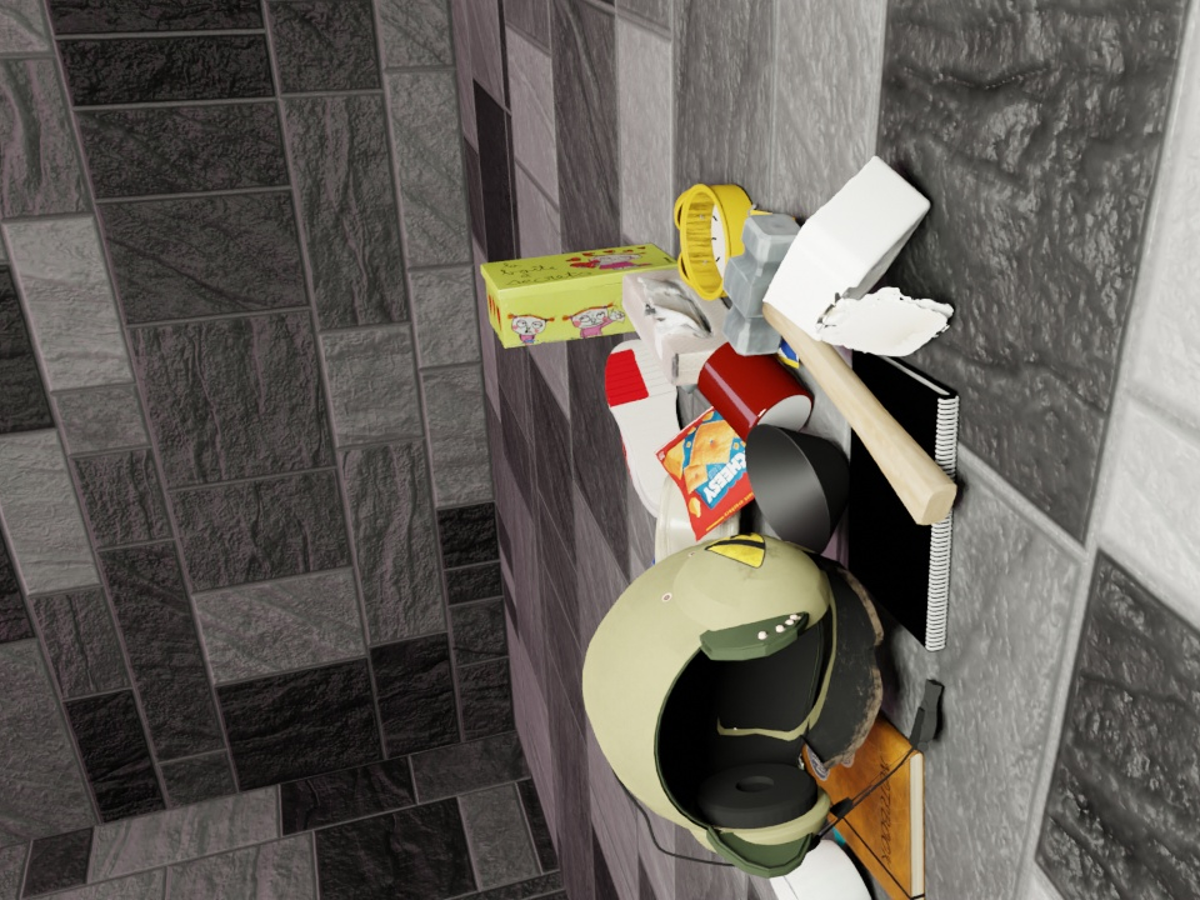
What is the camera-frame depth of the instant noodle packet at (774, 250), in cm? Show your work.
Opposite edges: (785, 214), (784, 364)
True size parallel to the image plane ≈ 13.7 cm
Apparent size = √((785 - 784)² + (364 - 214)²) = 150 px
Focal length ≈ 1150 px
Depth = focal length × true size / apparent size = 1150 × 13.7 / 150 = 105.0 cm
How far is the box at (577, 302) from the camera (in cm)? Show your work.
Opposite edges: (485, 291), (676, 267)
True size parallel to the image plane ≈ 23.0 cm
Apparent size = √((676 - 485)² + (291 - 267)²) = 193 px
Depth = focal length × true size / apparent size = 1150 × 23.0 / 193 = 137.0 cm
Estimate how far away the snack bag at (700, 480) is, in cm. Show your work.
Opposite edges: (689, 423), (733, 518)
True size parallel to the image plane ≈ 10.4 cm
Apparent size = √((733 - 689)² + (518 - 423)²) = 105 px
Depth = focal length × true size / apparent size = 1150 × 10.4 / 105 = 113.9 cm
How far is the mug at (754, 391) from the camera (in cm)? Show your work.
Opposite edges: (720, 345), (799, 431)
True size parallel to the image plane ≈ 10.7 cm
Apparent size = √((799 - 720)² + (431 - 345)²) = 117 px
Depth = focal length × true size / apparent size = 1150 × 10.7 / 117 = 105.2 cm
